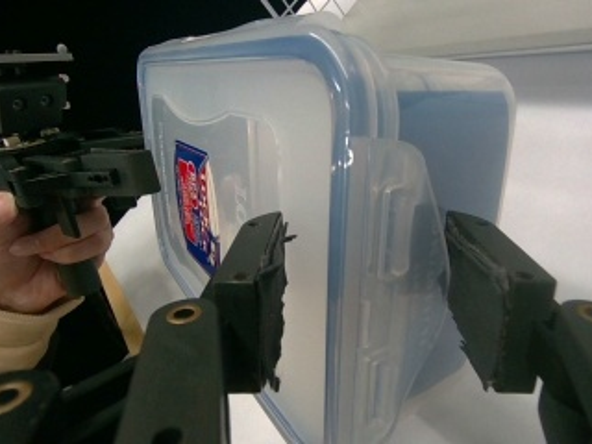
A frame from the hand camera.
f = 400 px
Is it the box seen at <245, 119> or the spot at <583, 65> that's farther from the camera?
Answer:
The spot at <583, 65>
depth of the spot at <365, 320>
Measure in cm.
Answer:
8.9 cm
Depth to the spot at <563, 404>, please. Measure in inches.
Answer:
2.4 in
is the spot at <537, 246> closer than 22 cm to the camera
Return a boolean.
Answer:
True
